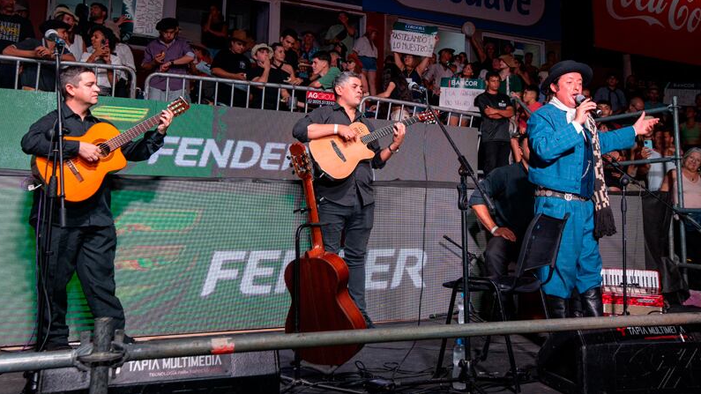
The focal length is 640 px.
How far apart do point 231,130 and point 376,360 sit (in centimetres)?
308

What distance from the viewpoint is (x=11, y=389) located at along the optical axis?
159 inches

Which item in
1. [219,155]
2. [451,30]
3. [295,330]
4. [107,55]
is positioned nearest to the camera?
[295,330]

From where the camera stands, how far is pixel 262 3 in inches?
499

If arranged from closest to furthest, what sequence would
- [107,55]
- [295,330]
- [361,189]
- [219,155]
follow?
[295,330] → [361,189] → [219,155] → [107,55]

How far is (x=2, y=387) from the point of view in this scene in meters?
4.08

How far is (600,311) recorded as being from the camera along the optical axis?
470cm

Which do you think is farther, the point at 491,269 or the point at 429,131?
the point at 429,131

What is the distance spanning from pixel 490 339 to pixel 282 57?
212 inches

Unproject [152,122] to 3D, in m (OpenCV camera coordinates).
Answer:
(-1.49, -0.56, 4.83)

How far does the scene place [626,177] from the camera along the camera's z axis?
646 cm

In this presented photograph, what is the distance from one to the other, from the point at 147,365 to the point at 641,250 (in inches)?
257

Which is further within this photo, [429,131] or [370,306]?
[429,131]

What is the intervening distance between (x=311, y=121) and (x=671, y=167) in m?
6.34

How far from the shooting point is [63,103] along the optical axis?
4.79m

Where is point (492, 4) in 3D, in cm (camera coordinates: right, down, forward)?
(322, -435, 1456)

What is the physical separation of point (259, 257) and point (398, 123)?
178 centimetres

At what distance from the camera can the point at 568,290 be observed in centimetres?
459

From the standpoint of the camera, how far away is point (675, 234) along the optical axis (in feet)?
26.1

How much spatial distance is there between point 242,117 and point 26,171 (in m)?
2.39

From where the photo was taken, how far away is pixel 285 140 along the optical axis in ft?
23.7

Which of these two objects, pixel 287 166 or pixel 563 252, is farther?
pixel 287 166

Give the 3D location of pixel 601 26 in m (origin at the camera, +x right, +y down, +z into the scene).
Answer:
(5.37, -3.66, 13.76)
